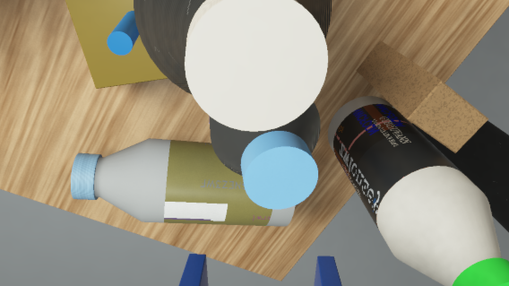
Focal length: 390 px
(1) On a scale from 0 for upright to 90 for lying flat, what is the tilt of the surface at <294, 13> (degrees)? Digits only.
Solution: 90
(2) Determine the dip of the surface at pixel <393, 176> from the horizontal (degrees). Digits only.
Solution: 90
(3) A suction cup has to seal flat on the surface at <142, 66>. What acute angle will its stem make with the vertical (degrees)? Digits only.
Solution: 0
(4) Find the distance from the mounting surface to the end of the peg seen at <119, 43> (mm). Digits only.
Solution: 46
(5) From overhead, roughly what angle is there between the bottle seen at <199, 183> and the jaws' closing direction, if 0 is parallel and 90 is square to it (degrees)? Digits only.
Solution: 9
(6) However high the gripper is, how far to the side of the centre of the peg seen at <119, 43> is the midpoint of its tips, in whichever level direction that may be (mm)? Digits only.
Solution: 75
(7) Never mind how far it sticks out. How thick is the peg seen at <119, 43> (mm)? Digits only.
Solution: 11
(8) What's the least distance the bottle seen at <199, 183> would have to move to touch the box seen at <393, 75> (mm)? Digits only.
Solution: 70
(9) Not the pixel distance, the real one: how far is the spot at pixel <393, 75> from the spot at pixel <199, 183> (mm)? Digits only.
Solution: 137
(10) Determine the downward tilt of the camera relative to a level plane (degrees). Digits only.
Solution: 60
